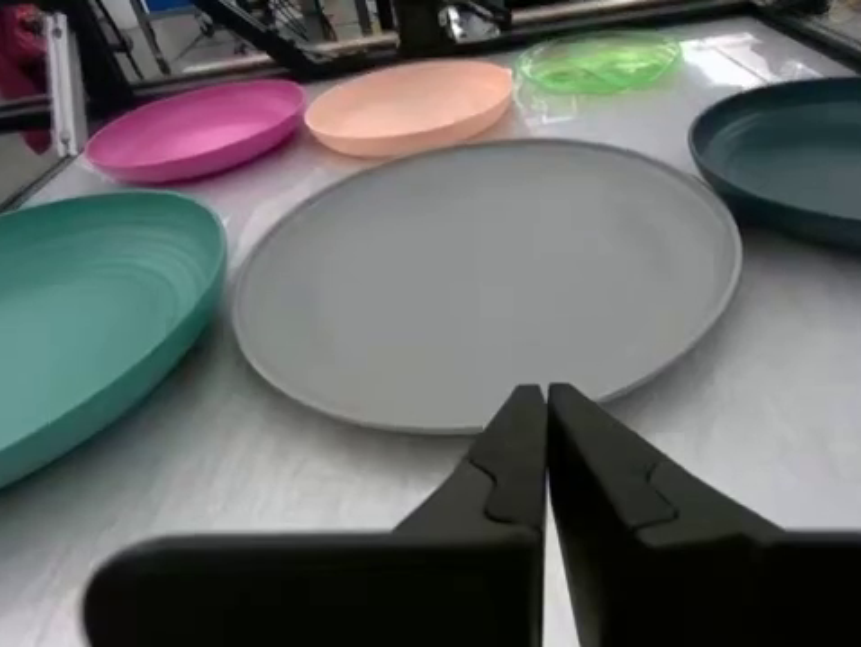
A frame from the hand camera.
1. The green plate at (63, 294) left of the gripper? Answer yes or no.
yes
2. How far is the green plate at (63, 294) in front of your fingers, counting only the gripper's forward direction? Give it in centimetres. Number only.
25.3
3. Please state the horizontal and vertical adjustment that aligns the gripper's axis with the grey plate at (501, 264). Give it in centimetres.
left: 0.1 and down: 2.6
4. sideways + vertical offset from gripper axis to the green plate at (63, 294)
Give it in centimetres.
left: 27.5 and down: 5.4
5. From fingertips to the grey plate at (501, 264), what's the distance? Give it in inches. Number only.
8.7
